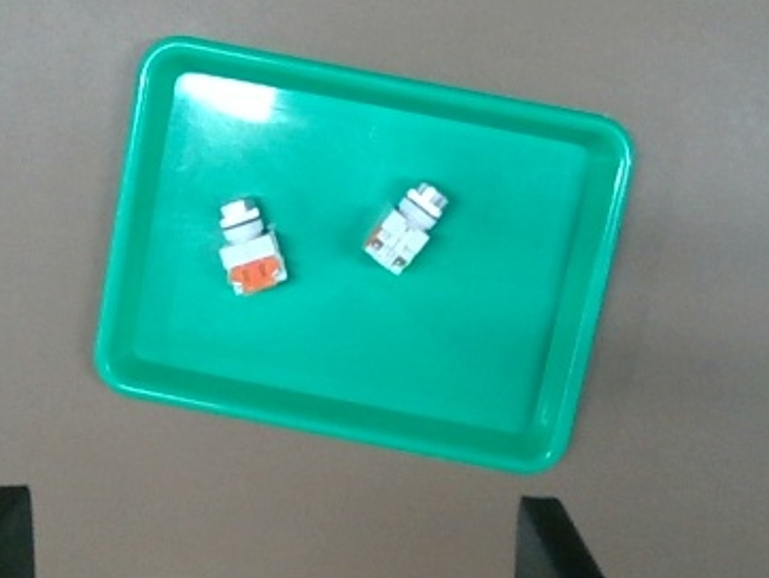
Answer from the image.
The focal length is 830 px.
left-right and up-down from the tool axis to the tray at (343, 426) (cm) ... 2 right and 11 down
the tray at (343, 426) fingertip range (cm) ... 42
